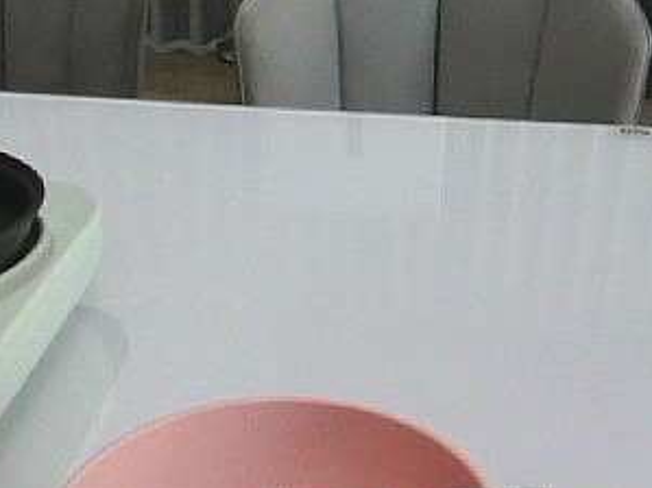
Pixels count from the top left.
1. please estimate depth for pixel (173, 388)
[m] Return JSON.
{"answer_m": 0.50}
2. Depth-wise, pixel (267, 412) or pixel (260, 40): which comes first? Return JSON.
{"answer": "pixel (267, 412)"}
3. Camera distance of pixel (295, 29), in m? Return JSON.
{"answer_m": 1.28}
